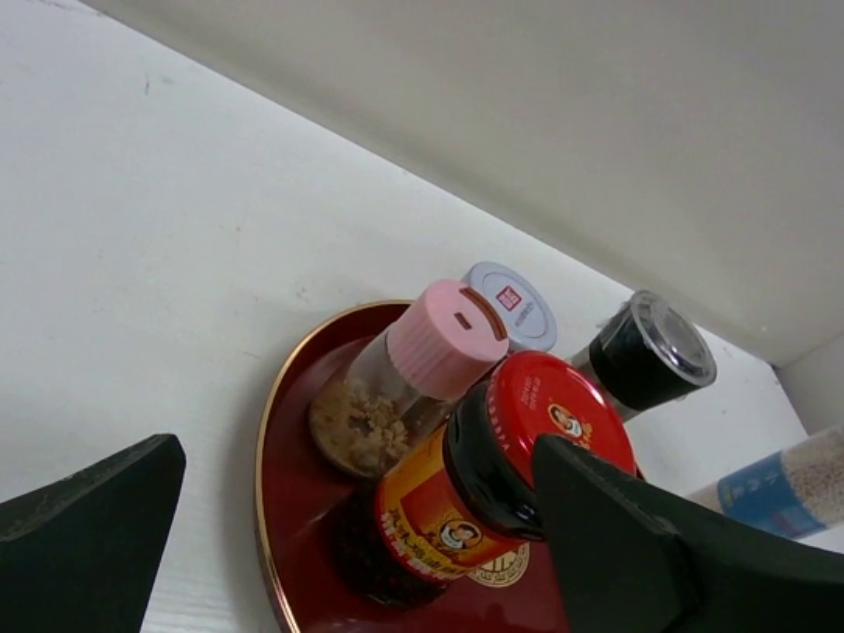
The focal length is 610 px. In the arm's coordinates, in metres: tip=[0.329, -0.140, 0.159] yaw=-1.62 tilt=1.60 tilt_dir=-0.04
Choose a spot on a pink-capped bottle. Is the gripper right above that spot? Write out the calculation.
Pink-capped bottle: pixel (387, 402)
Where the gripper would land: (171, 626)
Gap right in the image: about 0.064 m
Gap up in the image: about 0.098 m
Image right, in the arm's axes = (cos(yaw), sin(yaw)) = (cos(-1.62), sin(-1.62)) = (-0.049, -0.999)
Image up, in the arm's axes = (-sin(yaw), cos(yaw)) = (0.999, -0.049)
Move = gap right * image right + gap up * image up = 0.064 * (-0.049, -0.999) + 0.098 * (0.999, -0.049) = (0.095, -0.069) m
New position = tip + move = (0.329, -0.140) + (0.095, -0.069) = (0.424, -0.209) m
Distance to move = sqrt(0.095^2 + (-0.069)^2) = 0.117 m
Lined up (within 0.02 m)? 0.117 >= 0.02, so no
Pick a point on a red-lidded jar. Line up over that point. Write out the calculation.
Red-lidded jar: pixel (455, 505)
Where the gripper would land: (171, 626)
Gap right in the image: about 0.072 m
Gap up in the image: about 0.029 m
Image right, in the arm's axes = (cos(yaw), sin(yaw)) = (cos(-1.62), sin(-1.62)) = (-0.049, -0.999)
Image up, in the arm's axes = (-sin(yaw), cos(yaw)) = (0.999, -0.049)
Move = gap right * image right + gap up * image up = 0.072 * (-0.049, -0.999) + 0.029 * (0.999, -0.049) = (0.025, -0.073) m
New position = tip + move = (0.329, -0.140) + (0.025, -0.073) = (0.354, -0.213) m
Distance to move = sqrt(0.025^2 + (-0.073)^2) = 0.077 m
Already lined up (within 0.02 m)? 0.077 >= 0.02, so no
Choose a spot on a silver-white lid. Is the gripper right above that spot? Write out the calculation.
Silver-white lid: pixel (525, 311)
Where the gripper would land: (171, 626)
Gap right in the image: about 0.125 m
Gap up in the image: about 0.156 m
Image right, in the arm's axes = (cos(yaw), sin(yaw)) = (cos(-1.62), sin(-1.62)) = (-0.049, -0.999)
Image up, in the arm's axes = (-sin(yaw), cos(yaw)) = (0.999, -0.049)
Move = gap right * image right + gap up * image up = 0.125 * (-0.049, -0.999) + 0.156 * (0.999, -0.049) = (0.150, -0.133) m
New position = tip + move = (0.329, -0.140) + (0.150, -0.133) = (0.479, -0.273) m
Distance to move = sqrt(0.150^2 + (-0.133)^2) = 0.200 m
Lined up (within 0.02 m)? 0.200 >= 0.02, so no
